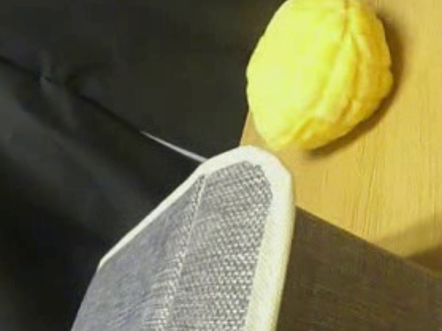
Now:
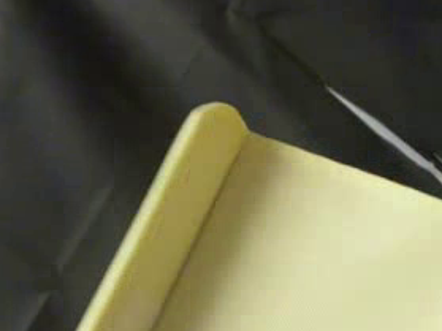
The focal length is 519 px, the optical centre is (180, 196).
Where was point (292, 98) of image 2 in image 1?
[108, 149]
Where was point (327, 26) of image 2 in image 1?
[122, 78]
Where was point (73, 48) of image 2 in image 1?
out of view
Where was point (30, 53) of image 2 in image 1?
out of view
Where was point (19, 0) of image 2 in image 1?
out of view
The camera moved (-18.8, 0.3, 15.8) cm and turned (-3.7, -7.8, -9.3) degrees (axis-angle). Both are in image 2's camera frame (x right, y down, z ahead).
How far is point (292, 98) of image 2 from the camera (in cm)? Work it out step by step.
In image 1: (108, 149)
Lens distortion: too large to triangulate
Depth ≈ 83.9 cm
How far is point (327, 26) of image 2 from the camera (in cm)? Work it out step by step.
In image 1: (122, 78)
Lens distortion: too large to triangulate
Depth ≈ 85.1 cm
